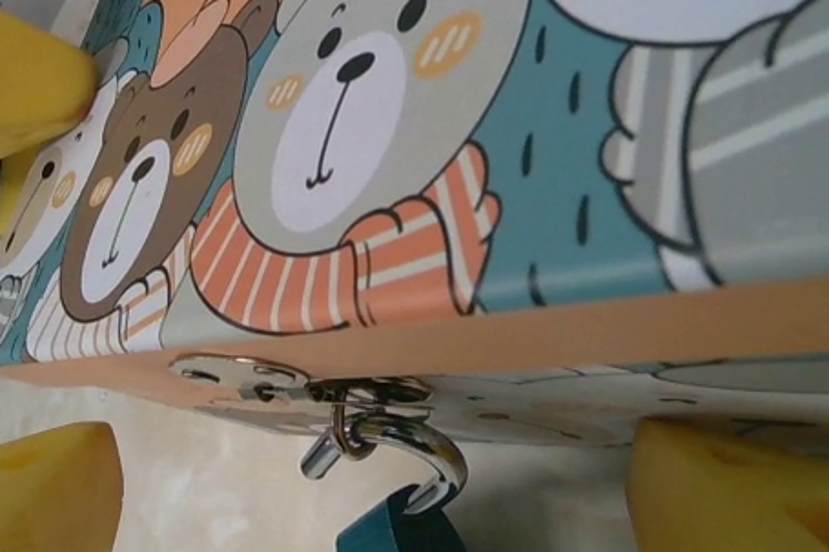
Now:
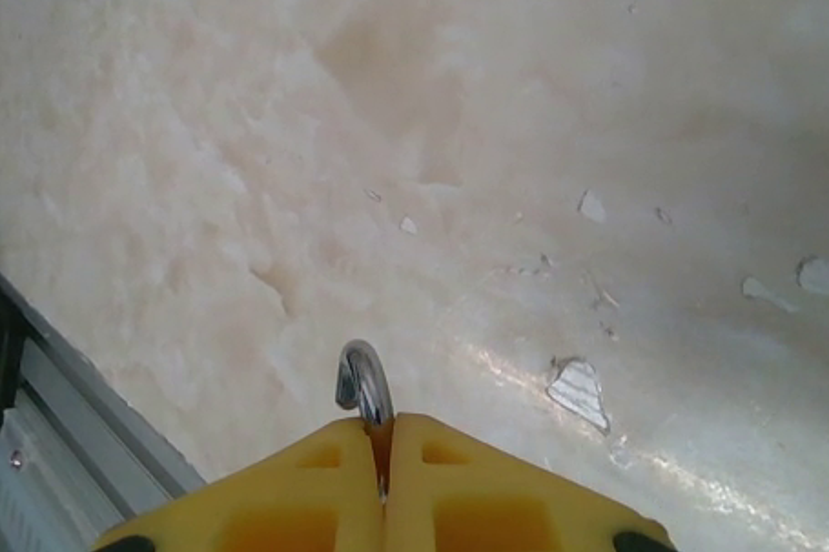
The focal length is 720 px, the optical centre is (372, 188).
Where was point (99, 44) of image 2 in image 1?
[29, 402]
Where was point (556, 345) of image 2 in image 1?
out of view
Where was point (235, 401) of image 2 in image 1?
out of view
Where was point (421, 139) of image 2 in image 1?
out of view
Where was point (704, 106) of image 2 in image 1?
out of view
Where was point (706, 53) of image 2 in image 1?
out of view
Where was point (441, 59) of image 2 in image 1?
out of view
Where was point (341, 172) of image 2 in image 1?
out of view
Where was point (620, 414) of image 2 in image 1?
out of view
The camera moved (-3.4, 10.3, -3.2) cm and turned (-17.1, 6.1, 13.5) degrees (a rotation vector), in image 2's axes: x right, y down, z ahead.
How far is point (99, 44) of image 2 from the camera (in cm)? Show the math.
Match in image 1: (29, 402)
Lens distortion: small
Without the rotation = (29, 402) rotated by (17.1, -6.1, -13.5) degrees = (-11, 270)
Shift in y = 270 - 44 = 226 px
Pixels from centre = 270 - 188 = 82 px
Depth = (focal length * move down - pixels from centre * move ahead) / shift = (720 * 10.3 - 82 * (-3.2)) / 226 = (7416 - (-262.4)) / 226 = 7678.4 / 226 = 34.0 cm
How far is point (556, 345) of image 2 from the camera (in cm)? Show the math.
Match in image 1: out of view, so can't triangulate
Depth: about 16.9 cm
